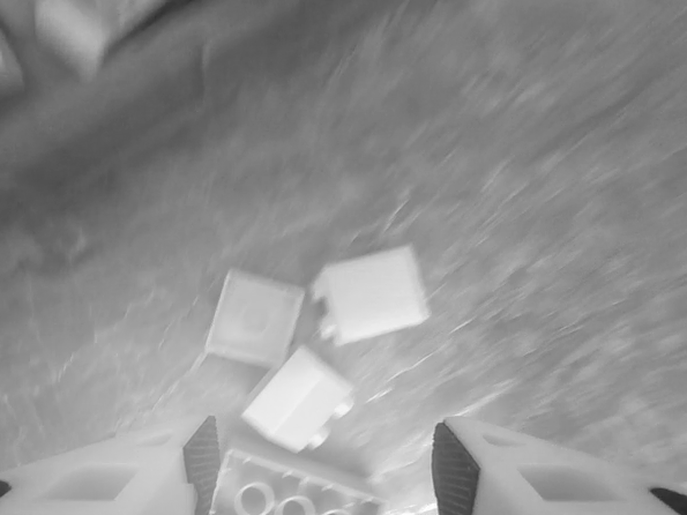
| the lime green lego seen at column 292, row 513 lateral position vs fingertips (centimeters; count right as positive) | -1.2 |
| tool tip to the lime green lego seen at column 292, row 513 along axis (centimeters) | 4.5 |
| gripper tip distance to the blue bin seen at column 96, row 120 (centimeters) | 12.0 |
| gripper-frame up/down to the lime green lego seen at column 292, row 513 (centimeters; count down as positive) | 8.6 |
